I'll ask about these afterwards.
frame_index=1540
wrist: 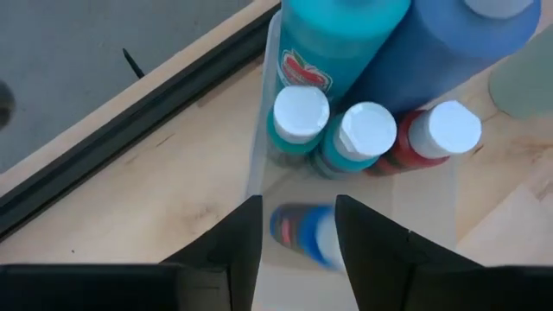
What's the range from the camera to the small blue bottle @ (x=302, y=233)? ~0.173 metres.
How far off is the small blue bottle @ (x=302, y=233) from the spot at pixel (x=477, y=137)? ~0.107 metres.
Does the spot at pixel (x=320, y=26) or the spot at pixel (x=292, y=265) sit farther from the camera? The spot at pixel (x=292, y=265).
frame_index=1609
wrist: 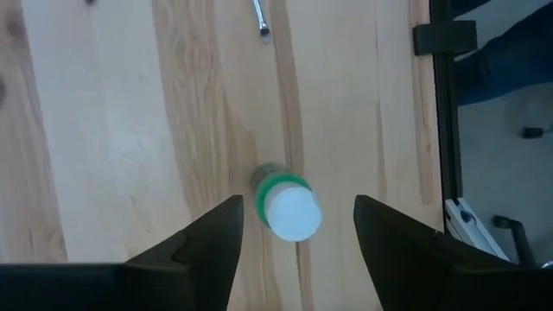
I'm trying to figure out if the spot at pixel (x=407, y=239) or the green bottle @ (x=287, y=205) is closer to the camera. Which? The spot at pixel (x=407, y=239).
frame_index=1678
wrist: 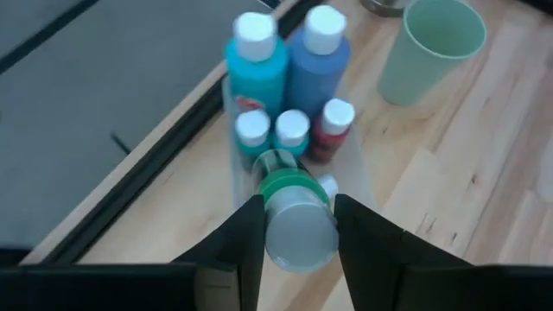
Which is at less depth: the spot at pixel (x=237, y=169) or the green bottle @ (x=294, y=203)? The green bottle @ (x=294, y=203).
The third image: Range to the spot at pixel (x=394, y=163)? ~0.337 metres.
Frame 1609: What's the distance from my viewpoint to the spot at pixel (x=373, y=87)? ~0.250 metres.
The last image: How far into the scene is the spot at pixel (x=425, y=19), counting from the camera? ~0.303 metres.
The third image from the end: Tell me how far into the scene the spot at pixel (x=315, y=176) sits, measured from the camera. ~0.229 metres.
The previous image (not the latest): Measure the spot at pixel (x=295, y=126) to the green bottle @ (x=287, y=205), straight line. ~0.117 metres.
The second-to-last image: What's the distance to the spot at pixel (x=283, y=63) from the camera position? ~0.235 metres.
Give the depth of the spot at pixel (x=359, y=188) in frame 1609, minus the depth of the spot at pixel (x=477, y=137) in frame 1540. 0.117 metres.
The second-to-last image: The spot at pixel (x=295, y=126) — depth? ~0.241 metres.
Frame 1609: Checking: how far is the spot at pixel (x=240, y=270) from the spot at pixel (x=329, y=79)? ~0.182 metres.
